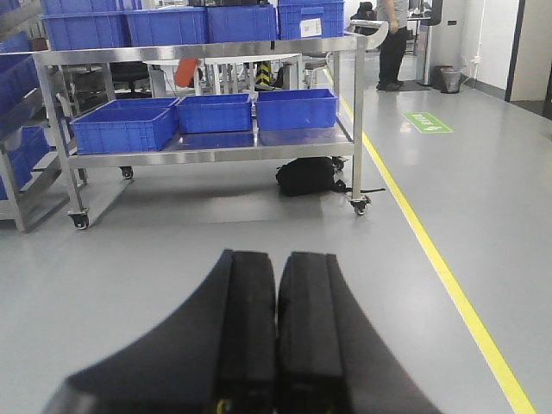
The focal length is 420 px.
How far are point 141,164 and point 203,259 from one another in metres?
0.57

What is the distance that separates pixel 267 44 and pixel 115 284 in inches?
47.70

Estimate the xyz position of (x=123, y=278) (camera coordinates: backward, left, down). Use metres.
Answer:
(-1.782, 0.599, 0.377)

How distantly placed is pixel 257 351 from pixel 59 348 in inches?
62.74

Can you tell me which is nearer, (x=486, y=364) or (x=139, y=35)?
(x=486, y=364)

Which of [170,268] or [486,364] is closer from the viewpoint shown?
[486,364]

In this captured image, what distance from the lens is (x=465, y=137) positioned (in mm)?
3356

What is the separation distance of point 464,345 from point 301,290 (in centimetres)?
149.2

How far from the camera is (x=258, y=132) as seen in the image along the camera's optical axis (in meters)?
2.35

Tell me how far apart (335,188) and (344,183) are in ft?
0.37

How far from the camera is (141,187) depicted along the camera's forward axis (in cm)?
270.3

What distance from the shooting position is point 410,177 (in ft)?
8.73

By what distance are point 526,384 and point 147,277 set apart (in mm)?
1370

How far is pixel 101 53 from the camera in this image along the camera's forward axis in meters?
1.89

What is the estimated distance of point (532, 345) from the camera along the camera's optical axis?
1.35 m

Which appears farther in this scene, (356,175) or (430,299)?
(356,175)

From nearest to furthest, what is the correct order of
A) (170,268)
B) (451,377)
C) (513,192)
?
(451,377) < (170,268) < (513,192)

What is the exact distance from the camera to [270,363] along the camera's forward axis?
75 mm

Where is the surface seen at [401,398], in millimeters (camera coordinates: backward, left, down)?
(-66, -20, 32)

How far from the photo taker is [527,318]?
1465 millimetres

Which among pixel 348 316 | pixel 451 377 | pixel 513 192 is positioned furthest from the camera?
pixel 513 192

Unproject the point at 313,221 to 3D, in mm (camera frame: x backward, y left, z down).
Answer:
(-2163, -234, 170)

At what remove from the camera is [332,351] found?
0.249 ft
